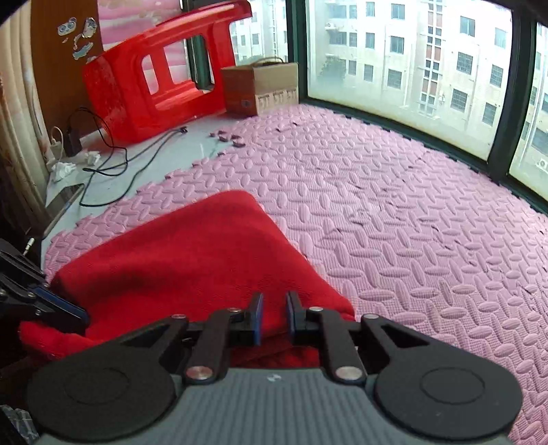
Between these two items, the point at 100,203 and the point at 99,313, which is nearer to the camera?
the point at 99,313

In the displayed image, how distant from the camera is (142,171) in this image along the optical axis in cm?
43.6

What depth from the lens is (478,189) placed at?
341 mm

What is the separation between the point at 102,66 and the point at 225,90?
360 mm

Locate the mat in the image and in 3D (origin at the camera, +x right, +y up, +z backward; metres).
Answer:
[411, 212], at (0.180, 0.032, -0.299)

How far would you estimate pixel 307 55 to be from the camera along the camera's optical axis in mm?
609

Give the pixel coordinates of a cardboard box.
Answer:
(260, 86)

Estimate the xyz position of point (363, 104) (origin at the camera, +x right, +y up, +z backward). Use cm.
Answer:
(24.0, 35.7, -58.7)

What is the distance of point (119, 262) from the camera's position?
15.5 cm

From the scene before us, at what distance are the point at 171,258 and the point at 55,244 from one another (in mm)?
288

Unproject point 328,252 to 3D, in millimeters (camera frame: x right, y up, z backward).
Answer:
(56, -16, -257)

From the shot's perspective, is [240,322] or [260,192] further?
[260,192]

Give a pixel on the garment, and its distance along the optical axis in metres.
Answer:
(191,260), 0.164 metres

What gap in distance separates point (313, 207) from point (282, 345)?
207 millimetres

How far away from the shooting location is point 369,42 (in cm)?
46.2

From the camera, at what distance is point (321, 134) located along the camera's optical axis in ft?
1.60

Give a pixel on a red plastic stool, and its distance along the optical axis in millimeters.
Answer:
(157, 82), 768 millimeters

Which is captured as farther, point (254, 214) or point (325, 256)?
point (325, 256)

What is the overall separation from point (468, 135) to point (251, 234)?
0.55m

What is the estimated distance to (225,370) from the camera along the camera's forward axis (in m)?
0.06

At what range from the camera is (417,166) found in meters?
0.39
